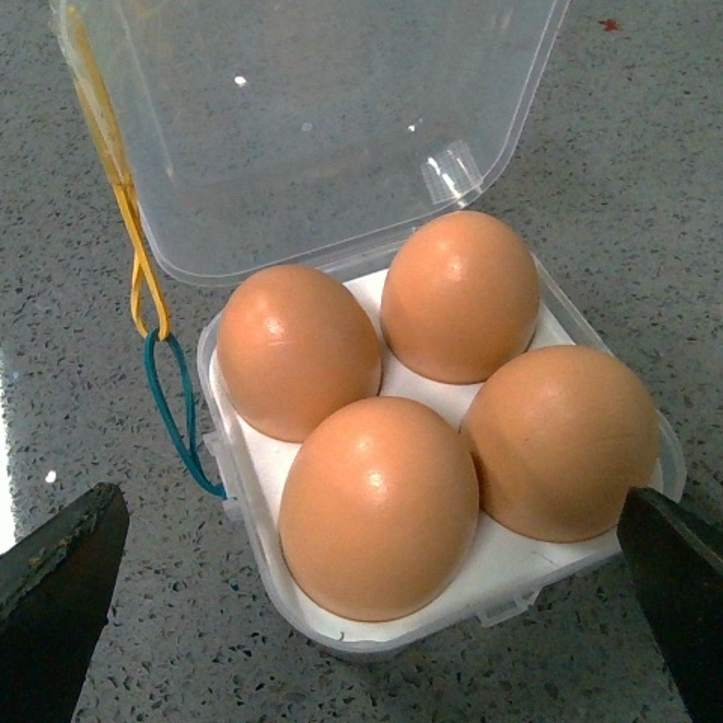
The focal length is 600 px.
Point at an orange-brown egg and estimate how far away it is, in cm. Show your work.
Position in the image: (460, 294)
Opposite edges: (440, 381), (482, 215)
Size in pixels = √((482 - 440)² + (381 - 215)²) = 171 px
Physical size ≈ 4.3 cm
Depth = focal length · physical size / size in pixels = 600 · 4.3 / 171 = 15.1 cm
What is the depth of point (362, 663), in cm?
15.1
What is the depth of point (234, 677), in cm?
15.1
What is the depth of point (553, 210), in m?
0.23
